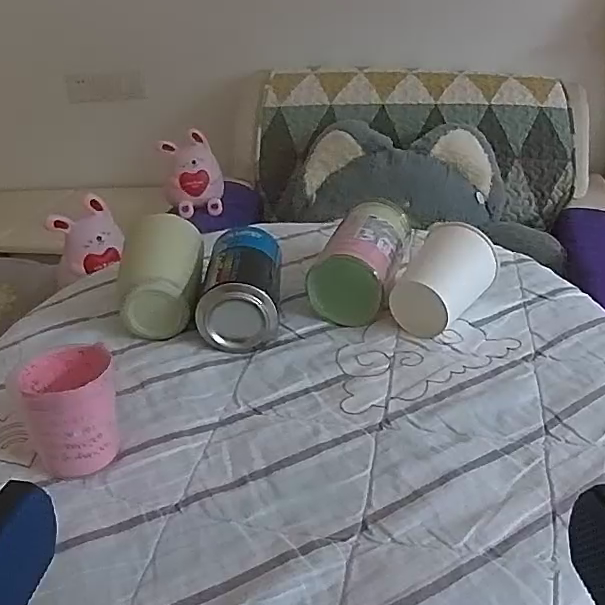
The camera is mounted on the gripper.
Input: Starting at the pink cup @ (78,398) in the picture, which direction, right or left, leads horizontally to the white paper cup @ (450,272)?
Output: right
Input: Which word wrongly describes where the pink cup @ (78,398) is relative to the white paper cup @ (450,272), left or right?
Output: right
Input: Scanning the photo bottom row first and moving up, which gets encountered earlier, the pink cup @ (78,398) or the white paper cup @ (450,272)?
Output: the pink cup
